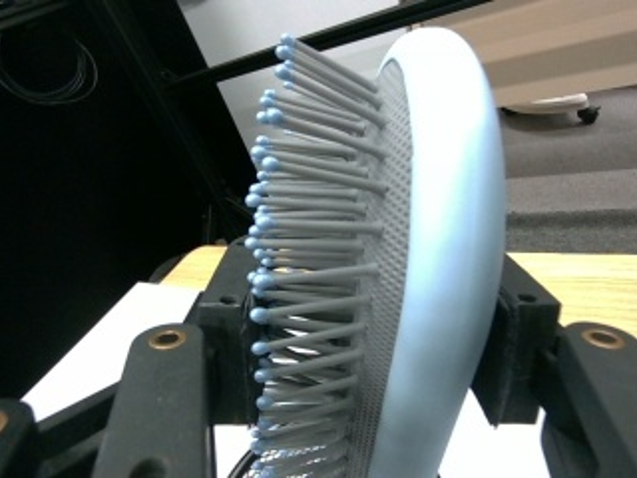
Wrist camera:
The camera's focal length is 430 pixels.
Which lies at the greater depth: the spot at pixel (620,46) or the spot at pixel (112,220)?
Answer:
The spot at pixel (112,220)
In terms of depth, which comes first from the camera: the spot at pixel (566,116) or the spot at pixel (347,387)?
Answer:
The spot at pixel (347,387)
Distance of the spot at pixel (80,321) from the lens (m)?
Answer:
Approx. 1.28 m
Depth to the spot at pixel (150,42), please. Report lengths in m.
Answer:
Approx. 1.28 m
depth from camera for the spot at pixel (636,216)
Report lengths in m.
Answer:
Approx. 1.16 m
How far is the spot at pixel (112,220) away from the spot at pixel (150,42) (m)?
Answer:
Approx. 0.55 m
